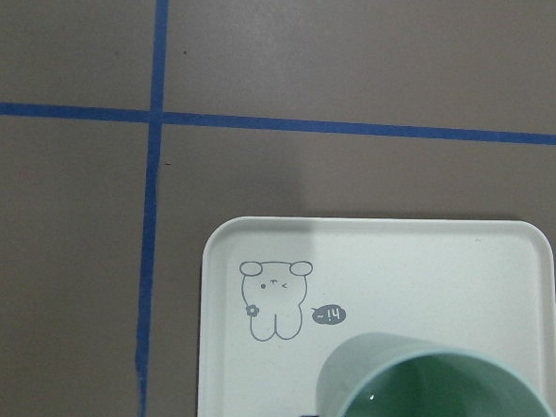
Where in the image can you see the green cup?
[436,388]

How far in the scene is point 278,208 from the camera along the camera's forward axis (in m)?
0.349

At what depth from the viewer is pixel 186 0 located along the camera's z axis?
0.355 metres

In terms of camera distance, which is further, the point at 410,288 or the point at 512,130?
the point at 512,130

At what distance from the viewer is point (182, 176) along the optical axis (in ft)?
1.118

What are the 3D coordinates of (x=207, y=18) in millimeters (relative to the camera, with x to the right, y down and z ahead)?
(-57, -156, 356)

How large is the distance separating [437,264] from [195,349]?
0.206 metres

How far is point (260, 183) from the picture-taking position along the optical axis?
0.349 metres

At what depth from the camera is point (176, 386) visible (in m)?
0.324

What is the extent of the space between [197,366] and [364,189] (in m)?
0.191

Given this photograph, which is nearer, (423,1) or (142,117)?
(142,117)

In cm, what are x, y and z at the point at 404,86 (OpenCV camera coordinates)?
(11.0, -10.6, 37.5)

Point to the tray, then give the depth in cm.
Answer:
[436, 265], 35.8 cm

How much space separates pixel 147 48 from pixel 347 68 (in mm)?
164

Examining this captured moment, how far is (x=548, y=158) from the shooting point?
388 millimetres

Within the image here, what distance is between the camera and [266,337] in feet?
1.095

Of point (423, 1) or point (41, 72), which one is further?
point (423, 1)

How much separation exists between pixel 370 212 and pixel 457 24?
0.629ft

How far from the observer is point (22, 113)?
1.079 feet
